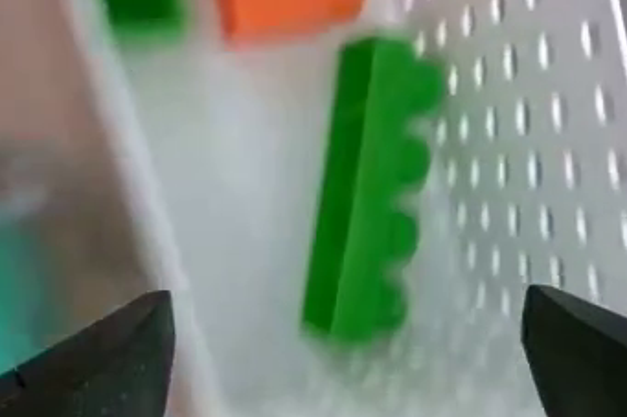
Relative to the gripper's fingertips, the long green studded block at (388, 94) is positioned 2cm right, 2cm up and 15cm forward.
